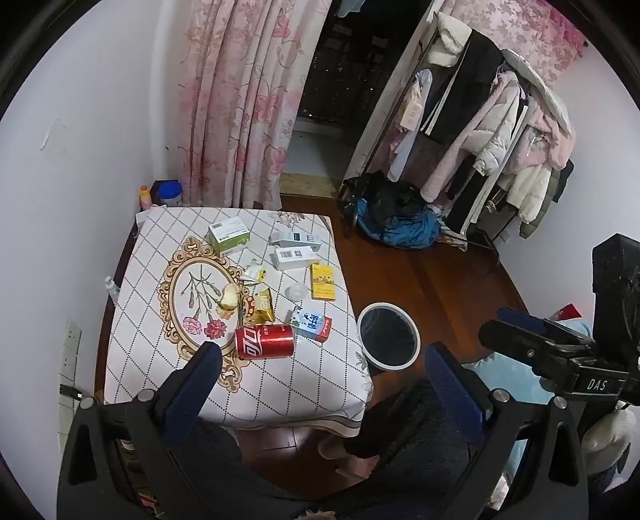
Input: Estimate how far from the lens the red cola can at (265, 341) is. Report lengths in metres.
Output: 0.416
Input: Estimate how far from the lens the clothes rack at (500, 132) is. Report lengths in metres.
Output: 0.792
Input: Estimate how far from the lens the curtain at (240, 100) is. Report lengths in metres.
Output: 0.835
Input: Estimate how far from the lens the yellow snack wrapper at (262, 306) is. Report lengths in metres.
Output: 0.464
Input: Estimate how far from the lens the blue-white milk carton at (311, 323) is. Report lengths in metres.
Output: 0.498
Input: Estimate how far from the lens the point at (353, 384) is. Report lengths in metres.
Output: 0.469
Input: Depth comparison between the white-rimmed trash bin at (389, 341) and the small table at (280, 384): which is farther?
Output: white-rimmed trash bin
